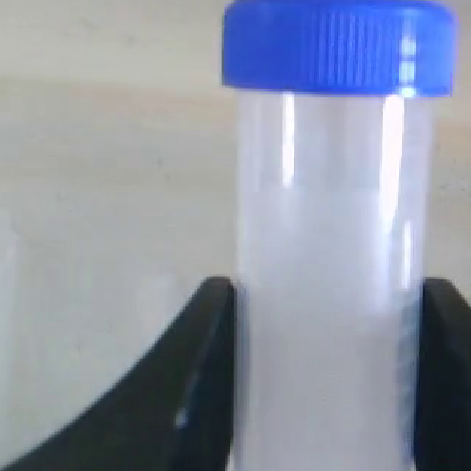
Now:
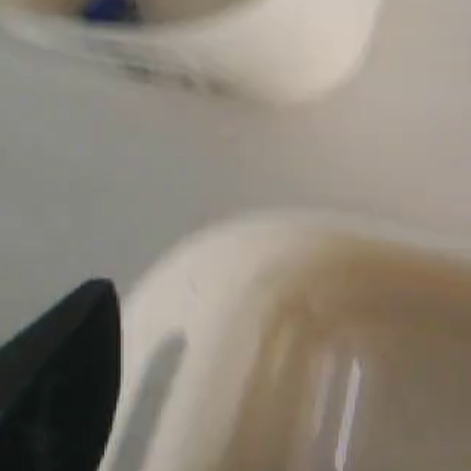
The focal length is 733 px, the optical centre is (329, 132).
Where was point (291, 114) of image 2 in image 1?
out of view
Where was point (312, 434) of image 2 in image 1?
out of view
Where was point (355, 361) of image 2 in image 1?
out of view
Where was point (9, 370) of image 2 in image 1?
on the gripper
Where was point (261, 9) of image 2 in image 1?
out of view
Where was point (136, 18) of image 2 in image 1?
out of view
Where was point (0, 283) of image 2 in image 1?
out of view
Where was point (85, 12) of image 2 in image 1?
out of view
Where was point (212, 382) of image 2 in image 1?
out of view
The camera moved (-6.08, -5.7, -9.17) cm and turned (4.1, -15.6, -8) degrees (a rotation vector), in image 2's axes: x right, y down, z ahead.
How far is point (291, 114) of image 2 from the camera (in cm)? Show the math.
Match in image 1: out of view, so can't triangulate
Depth by eye ≈ 36.2 cm
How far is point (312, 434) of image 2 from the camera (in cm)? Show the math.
Match in image 1: out of view, so can't triangulate
Depth by eye ≈ 32.7 cm
